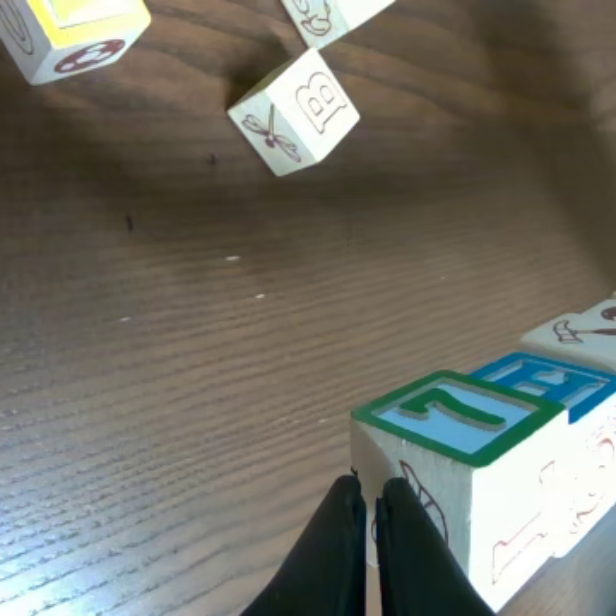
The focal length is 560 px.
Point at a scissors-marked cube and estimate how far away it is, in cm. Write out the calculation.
Pixel: (295, 113)
Edges: (255, 149), (338, 83)
Size in the image = √((338 - 255)² + (149 - 83)²) = 106 px
Physical size ≈ 3.9 cm
Depth = focal length · physical size / size in the image = 560 · 3.9 / 106 = 20.6 cm
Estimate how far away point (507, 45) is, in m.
0.328
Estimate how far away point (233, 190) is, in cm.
20.5
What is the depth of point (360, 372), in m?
0.246
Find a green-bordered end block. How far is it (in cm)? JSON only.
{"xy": [456, 413], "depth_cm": 10.2}
